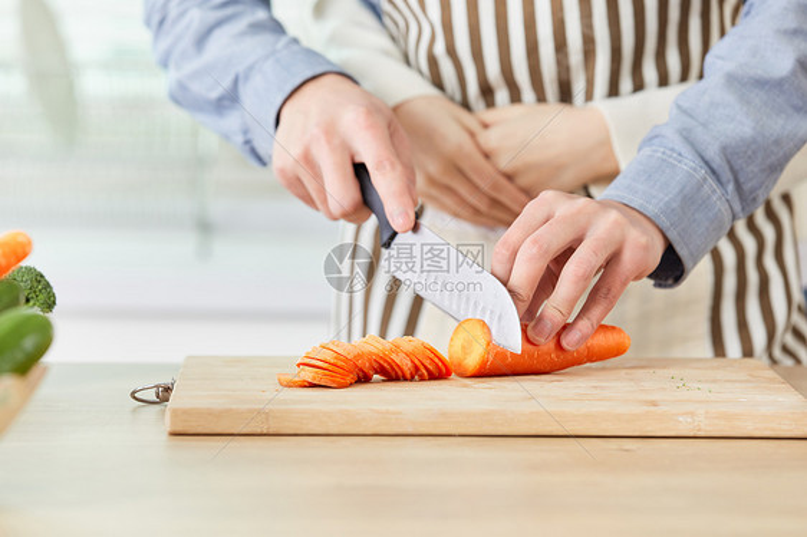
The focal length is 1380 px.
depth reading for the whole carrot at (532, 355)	985 mm.
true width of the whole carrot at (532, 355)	33 mm.
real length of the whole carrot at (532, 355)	129 mm.
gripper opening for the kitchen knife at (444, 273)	41 mm.
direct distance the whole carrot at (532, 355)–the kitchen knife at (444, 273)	86 mm.
